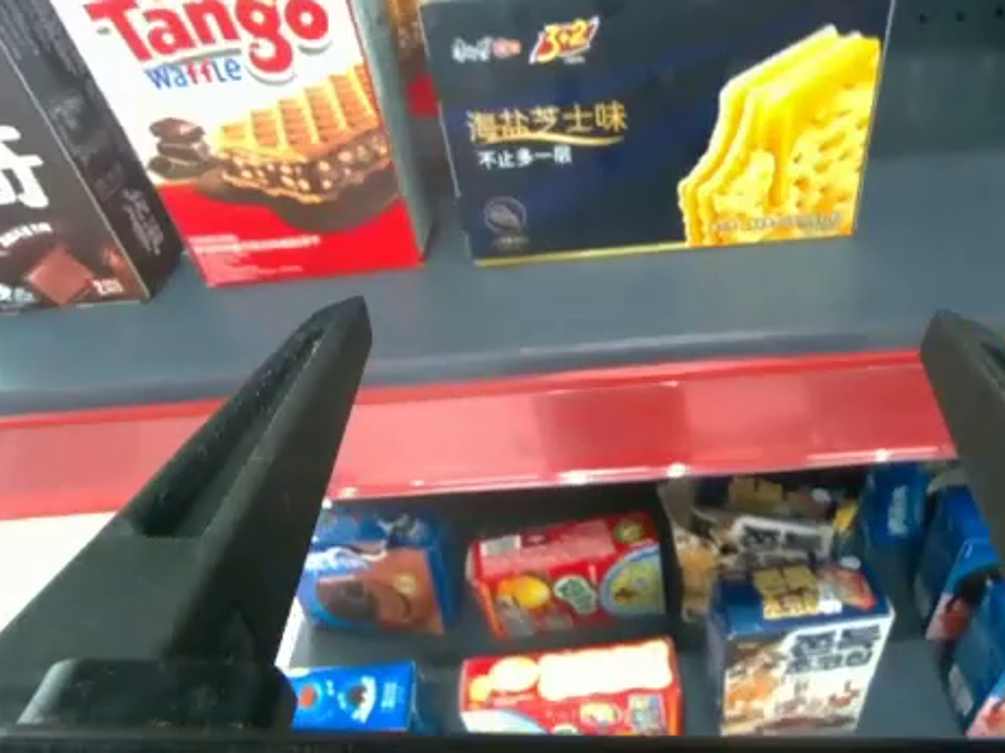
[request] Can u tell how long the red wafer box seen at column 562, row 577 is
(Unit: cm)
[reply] 15.2 cm
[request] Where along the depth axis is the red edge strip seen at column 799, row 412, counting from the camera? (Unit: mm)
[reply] 249 mm
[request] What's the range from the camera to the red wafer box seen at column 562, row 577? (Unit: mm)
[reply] 576 mm
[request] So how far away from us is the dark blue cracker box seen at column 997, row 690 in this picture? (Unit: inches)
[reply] 18.8 in
